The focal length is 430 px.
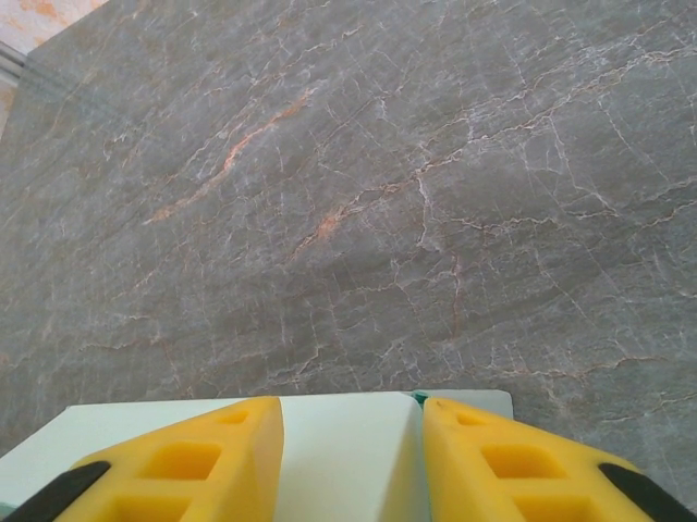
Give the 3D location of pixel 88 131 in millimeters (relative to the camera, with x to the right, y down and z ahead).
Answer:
(-282, -135, 451)

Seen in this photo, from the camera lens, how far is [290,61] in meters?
0.32

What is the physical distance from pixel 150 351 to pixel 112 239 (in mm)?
124

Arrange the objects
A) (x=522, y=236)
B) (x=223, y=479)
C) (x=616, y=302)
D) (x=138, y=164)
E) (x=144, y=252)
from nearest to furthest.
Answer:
(x=223, y=479), (x=616, y=302), (x=522, y=236), (x=144, y=252), (x=138, y=164)

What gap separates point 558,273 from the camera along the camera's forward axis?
18.8 centimetres

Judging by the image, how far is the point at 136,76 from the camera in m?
0.43

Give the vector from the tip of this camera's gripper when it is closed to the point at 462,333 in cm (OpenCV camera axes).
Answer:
(5.1, 0.1, 10.8)

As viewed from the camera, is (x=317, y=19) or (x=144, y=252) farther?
(x=144, y=252)

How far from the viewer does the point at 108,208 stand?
38.9 centimetres

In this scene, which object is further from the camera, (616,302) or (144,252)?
(144,252)

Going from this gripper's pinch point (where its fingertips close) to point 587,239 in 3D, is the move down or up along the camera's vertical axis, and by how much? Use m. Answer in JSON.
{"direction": "up", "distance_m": 0.043}

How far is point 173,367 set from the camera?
0.29 m

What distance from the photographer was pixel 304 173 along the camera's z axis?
28.0 centimetres

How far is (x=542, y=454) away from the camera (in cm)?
6.9

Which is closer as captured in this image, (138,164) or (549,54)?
(549,54)

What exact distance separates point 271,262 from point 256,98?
138 millimetres

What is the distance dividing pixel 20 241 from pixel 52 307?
12.8 cm

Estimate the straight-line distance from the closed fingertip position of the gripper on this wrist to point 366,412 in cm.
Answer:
1.7

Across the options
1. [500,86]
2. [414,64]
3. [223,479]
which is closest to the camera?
[223,479]

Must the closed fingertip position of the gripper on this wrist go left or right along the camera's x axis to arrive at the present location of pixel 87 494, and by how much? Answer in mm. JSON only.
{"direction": "left", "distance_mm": 36}

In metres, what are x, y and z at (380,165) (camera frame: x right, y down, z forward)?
(0.016, -0.054, 0.251)

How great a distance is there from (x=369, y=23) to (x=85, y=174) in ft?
1.07

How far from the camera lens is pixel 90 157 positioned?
0.43 metres

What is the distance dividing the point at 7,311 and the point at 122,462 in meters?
0.49

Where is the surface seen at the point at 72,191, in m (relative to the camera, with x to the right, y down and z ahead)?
(-0.288, -0.067, 0.433)

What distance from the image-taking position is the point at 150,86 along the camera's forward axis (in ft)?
1.35
